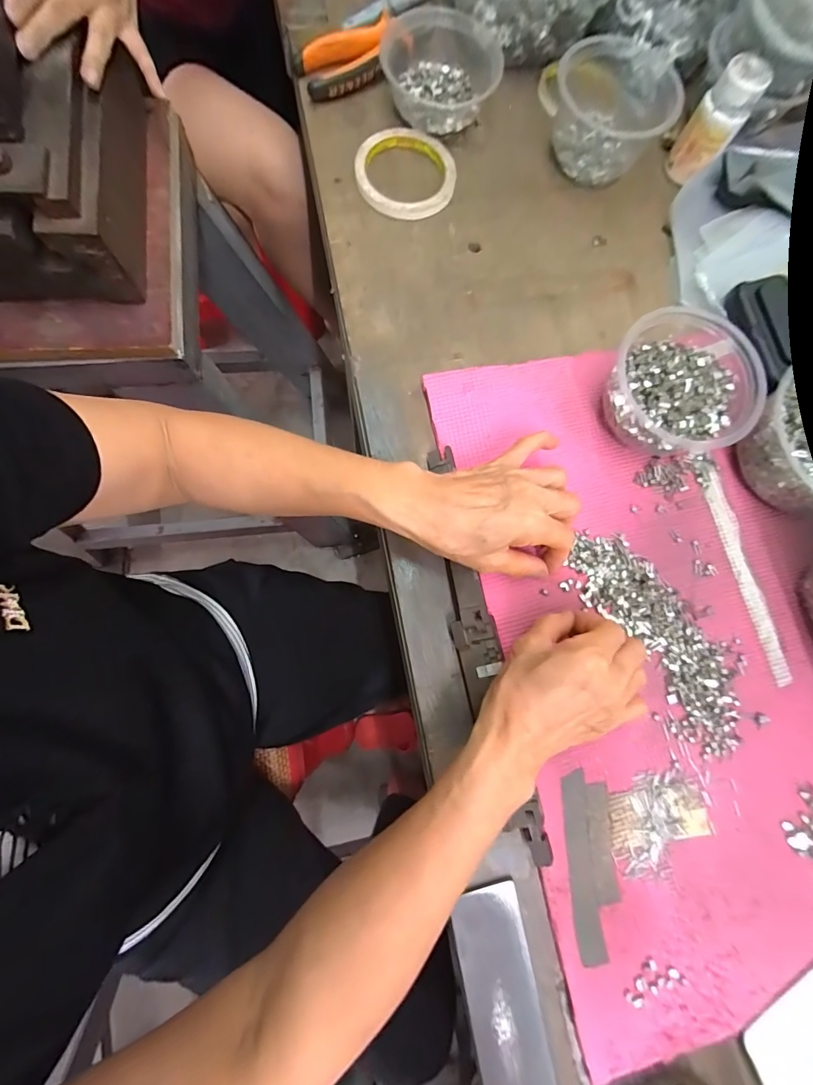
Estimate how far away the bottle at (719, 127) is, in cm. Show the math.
Opposite edges: (761, 57), (672, 181)
Actual span ≈ 14.7 cm
Span in the image = sqrt((761 - 672)^2 + (181 - 57)^2) = 153 px
Focal length ≈ 420 px
Depth = focal length * actual span / span in the image = 420 * 14.7 / 153 = 40.4 cm
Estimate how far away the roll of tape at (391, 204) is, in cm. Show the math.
Opposite edges: (354, 174), (456, 174)
Actual span ≈ 10.0 cm
Span in the image = 456 - 354 = 102 px
Depth = focal length * actual span / span in the image = 420 * 10.0 / 102 = 41.2 cm
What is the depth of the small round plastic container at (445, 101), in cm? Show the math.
Opposite edges: (442, 7), (442, 137)
Actual span ≈ 12.7 cm
Span in the image = 137 - 7 = 130 px
Depth = focal length * actual span / span in the image = 420 * 12.7 / 130 = 41.0 cm
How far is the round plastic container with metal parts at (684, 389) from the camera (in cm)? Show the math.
Opposite edges: (604, 385), (767, 384)
Actual span ≈ 13.6 cm
Span in the image = sqrt((767 - 604)^2 + (385 - 384)^2) = 163 px
Depth = focal length * actual span / span in the image = 420 * 13.6 / 163 = 35.0 cm
